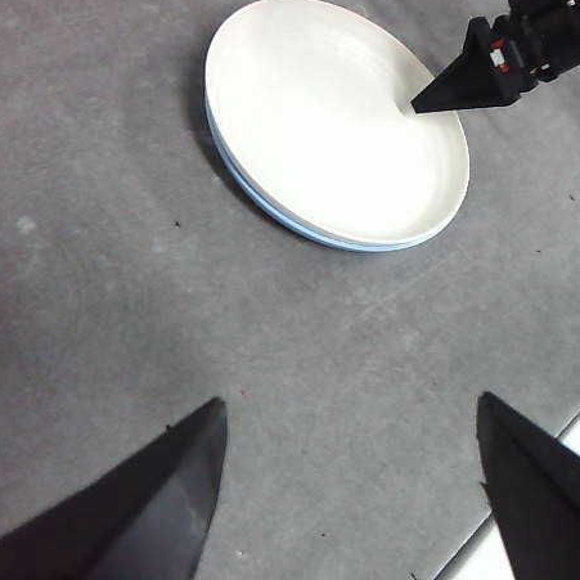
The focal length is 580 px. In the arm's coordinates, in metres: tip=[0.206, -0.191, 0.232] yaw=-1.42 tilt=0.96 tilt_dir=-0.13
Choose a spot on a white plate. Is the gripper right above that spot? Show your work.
White plate: pixel (311, 85)
Where the gripper would land: (203, 538)
Error right in the image ≈ 0.036 m
Error up in the image ≈ 0.319 m
Image right, in the arm's axes = (cos(yaw), sin(yaw)) = (cos(-1.42), sin(-1.42)) = (0.150, -0.989)
Image up, in the arm's axes = (-sin(yaw), cos(yaw)) = (0.989, 0.150)
Move = error right × image right + error up × image up = 0.036 × (0.150, -0.989) + 0.319 × (0.989, 0.150) = (0.321, 0.012) m
New position = tip + move = (0.206, -0.191) + (0.321, 0.012) = (0.527, -0.179) m
Length of the move = √(0.321² + 0.012²) = 0.321 m
Lined up (within 0.02 m)? 0.321 ≥ 0.02, so no
